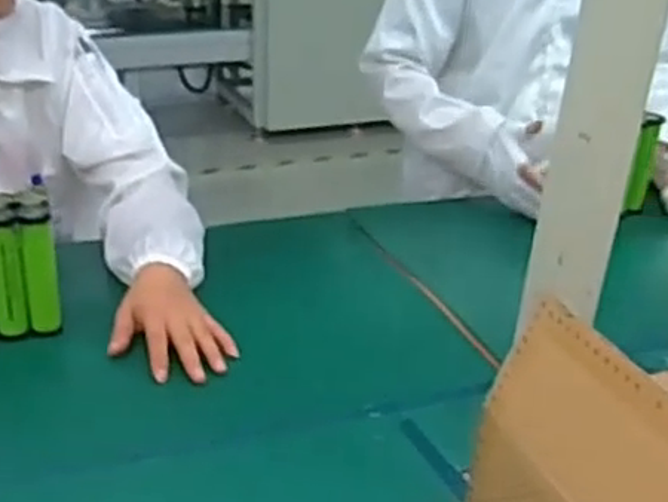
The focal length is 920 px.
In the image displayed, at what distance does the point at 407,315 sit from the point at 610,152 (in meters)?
0.441

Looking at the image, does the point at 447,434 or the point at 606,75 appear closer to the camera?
the point at 606,75

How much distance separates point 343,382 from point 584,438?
16.12 inches

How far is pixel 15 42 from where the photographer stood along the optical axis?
1.208 metres

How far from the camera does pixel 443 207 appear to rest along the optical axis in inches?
56.24

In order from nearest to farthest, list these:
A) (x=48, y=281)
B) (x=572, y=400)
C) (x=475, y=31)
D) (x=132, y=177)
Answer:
(x=572, y=400)
(x=48, y=281)
(x=132, y=177)
(x=475, y=31)

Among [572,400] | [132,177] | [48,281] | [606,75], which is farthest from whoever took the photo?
[132,177]

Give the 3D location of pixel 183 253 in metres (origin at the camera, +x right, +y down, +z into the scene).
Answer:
(-0.173, 0.004, 1.054)

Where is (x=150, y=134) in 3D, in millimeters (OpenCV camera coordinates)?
(-243, -152, 1233)

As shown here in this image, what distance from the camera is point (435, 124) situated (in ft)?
4.439

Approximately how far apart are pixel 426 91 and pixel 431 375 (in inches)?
23.93

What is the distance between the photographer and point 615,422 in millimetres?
535

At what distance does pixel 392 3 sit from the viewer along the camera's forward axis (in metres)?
1.431

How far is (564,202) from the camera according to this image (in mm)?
663

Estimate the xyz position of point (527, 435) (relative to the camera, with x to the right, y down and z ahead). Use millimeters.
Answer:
(126, 121, 599)

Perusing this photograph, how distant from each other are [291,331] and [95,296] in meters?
0.237

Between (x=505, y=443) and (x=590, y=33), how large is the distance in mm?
274

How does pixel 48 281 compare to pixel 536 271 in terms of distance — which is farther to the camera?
pixel 48 281

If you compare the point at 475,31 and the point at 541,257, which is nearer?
the point at 541,257

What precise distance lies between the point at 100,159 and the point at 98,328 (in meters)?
0.304

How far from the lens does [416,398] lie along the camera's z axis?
0.908 meters

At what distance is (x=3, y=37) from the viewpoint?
1198 millimetres

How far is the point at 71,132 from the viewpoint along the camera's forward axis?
1234mm
